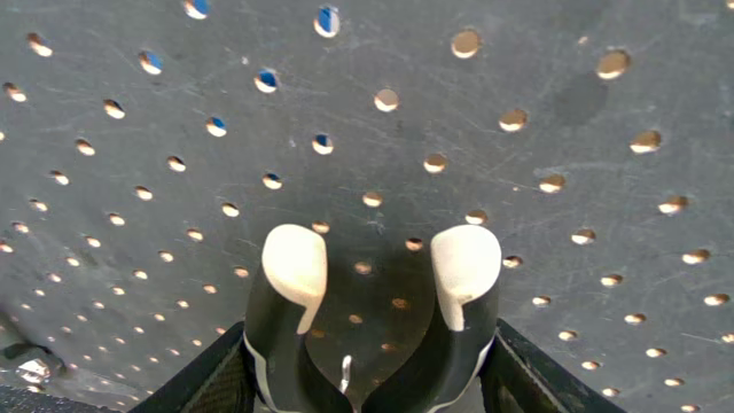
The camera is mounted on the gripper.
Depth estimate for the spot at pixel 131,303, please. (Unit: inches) ~6.0 in
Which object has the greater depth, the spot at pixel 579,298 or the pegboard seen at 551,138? the spot at pixel 579,298
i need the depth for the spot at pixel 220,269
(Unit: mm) ~130 mm
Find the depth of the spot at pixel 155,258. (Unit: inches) ~5.3 in
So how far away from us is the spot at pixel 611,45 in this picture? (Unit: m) ~0.073 m
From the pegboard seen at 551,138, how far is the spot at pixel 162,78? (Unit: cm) ~9.5 cm
